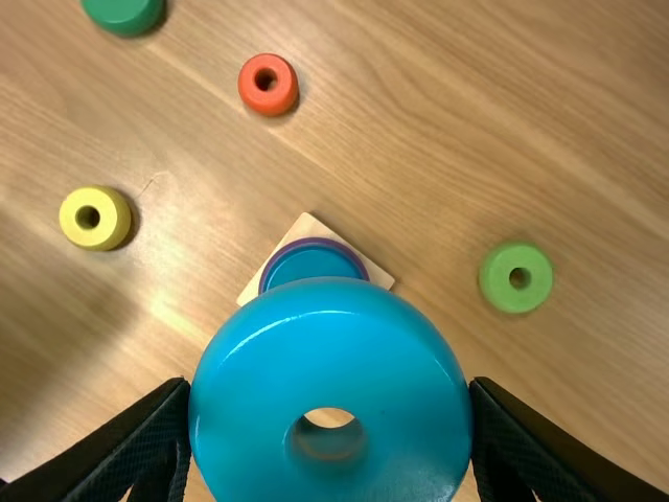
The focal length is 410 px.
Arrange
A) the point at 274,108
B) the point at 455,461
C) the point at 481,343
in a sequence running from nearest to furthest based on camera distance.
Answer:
the point at 455,461
the point at 274,108
the point at 481,343

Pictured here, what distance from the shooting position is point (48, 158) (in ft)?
1.015

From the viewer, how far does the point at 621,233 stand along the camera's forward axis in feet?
1.039

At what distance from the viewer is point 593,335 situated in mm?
319

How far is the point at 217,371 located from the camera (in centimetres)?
8.3

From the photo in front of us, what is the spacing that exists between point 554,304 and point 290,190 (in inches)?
8.89

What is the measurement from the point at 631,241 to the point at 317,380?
0.338m

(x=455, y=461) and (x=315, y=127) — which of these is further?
(x=315, y=127)

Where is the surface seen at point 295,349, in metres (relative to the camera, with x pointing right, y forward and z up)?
(-0.007, 0.082, -0.020)

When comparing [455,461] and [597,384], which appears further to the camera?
[597,384]

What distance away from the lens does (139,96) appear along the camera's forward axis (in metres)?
0.309

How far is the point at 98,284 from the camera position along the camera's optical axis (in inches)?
12.28

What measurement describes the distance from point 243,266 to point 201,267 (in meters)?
0.032

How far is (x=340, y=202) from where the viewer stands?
313mm

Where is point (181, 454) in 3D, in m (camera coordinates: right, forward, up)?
(-0.032, 0.088, -0.044)

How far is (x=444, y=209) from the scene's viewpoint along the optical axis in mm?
314

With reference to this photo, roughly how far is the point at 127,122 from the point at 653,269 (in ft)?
1.405

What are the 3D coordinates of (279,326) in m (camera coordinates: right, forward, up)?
(-0.010, 0.081, -0.015)

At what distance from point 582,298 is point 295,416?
1.024 feet

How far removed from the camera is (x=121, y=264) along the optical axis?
1.023 feet

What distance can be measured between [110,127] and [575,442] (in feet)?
1.134

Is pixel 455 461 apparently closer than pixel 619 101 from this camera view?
Yes

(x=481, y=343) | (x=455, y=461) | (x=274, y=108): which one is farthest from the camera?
(x=481, y=343)
